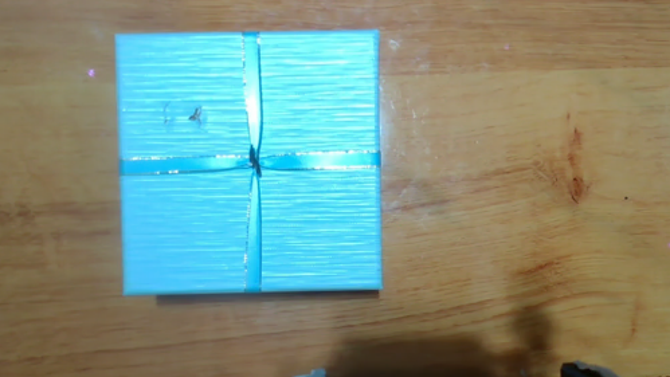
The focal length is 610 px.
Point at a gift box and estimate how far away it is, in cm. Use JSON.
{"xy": [250, 112], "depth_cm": 34.8}
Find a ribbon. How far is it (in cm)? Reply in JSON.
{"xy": [318, 160], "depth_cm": 34.9}
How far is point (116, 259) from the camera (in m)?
0.428
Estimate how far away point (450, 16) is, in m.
0.422
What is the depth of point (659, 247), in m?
0.426
